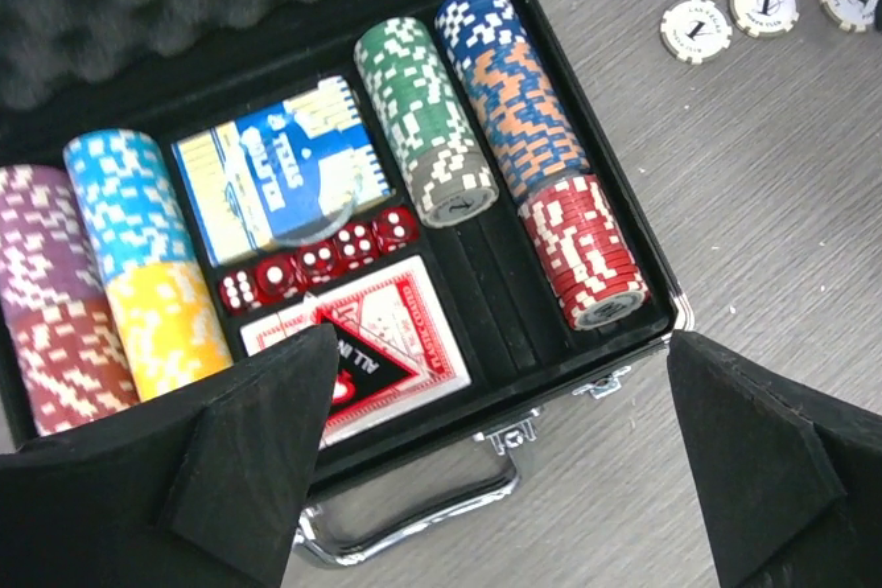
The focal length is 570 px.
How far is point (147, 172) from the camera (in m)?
0.262
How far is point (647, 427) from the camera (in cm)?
28.4
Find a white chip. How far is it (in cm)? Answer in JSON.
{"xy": [695, 29], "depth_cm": 31.7}
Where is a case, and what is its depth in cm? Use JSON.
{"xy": [252, 62], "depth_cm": 27.0}
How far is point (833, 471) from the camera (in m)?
0.074
